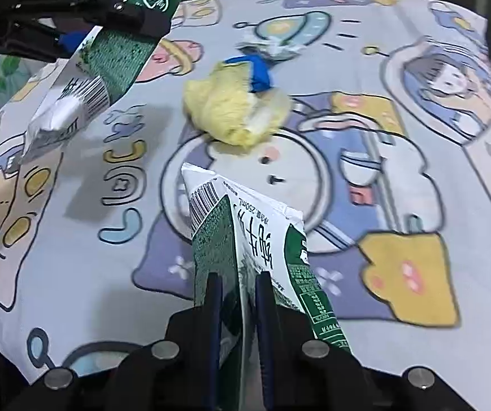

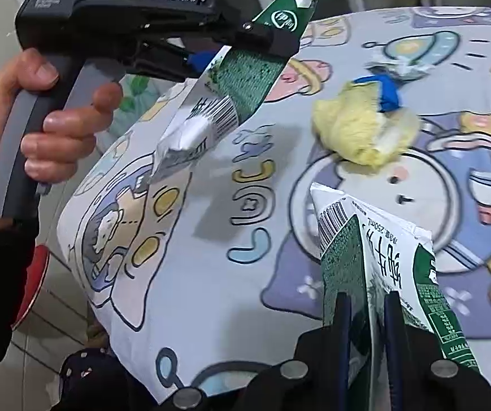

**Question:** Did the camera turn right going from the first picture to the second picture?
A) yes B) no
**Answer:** B

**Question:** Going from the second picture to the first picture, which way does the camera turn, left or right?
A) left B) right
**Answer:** B

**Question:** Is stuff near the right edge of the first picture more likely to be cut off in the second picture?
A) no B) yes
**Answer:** B

